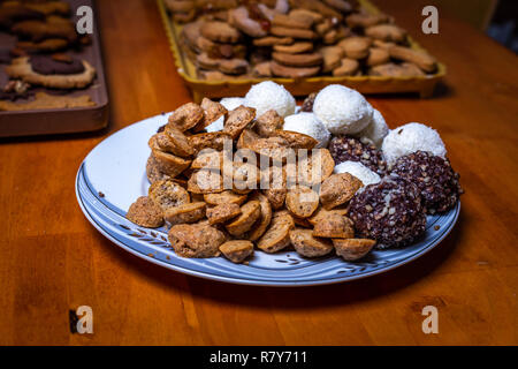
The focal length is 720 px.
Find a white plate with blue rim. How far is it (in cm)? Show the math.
Pixel: (152, 246)
Edge pixels: (76, 187), (425, 253)
Span in the image = sqrt((425 - 76)^2 + (253 - 187)^2) = 355 px
Physical span ≈ 21.2 cm
Depth = focal length * physical span / span in the image = 720 * 21.2 / 355 = 43.0 cm
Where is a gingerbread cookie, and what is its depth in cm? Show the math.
Pixel: (52, 72)
Edge pixels: (6, 67), (93, 76)
Span in the image = sqrt((93 - 6)^2 + (76 - 67)^2) = 87 px
Physical span ≈ 7.5 cm
Depth = focal length * physical span / span in the image = 720 * 7.5 / 87 = 62.1 cm
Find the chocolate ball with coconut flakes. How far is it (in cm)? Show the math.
Pixel: (388, 212)
Edge pixels: (349, 204), (425, 220)
Span in the image = sqrt((425 - 349)^2 + (220 - 204)^2) = 78 px
Physical span ≈ 4.5 cm
Depth = focal length * physical span / span in the image = 720 * 4.5 / 78 = 41.5 cm
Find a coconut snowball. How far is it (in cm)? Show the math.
Pixel: (411, 142)
Edge pixels: (381, 145), (441, 140)
Span in the image = sqrt((441 - 381)^2 + (145 - 140)^2) = 60 px
Physical span ≈ 4.0 cm
Depth = focal length * physical span / span in the image = 720 * 4.0 / 60 = 48.0 cm
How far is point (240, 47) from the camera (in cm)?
64.4
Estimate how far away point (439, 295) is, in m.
0.439
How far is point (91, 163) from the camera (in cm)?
47.8
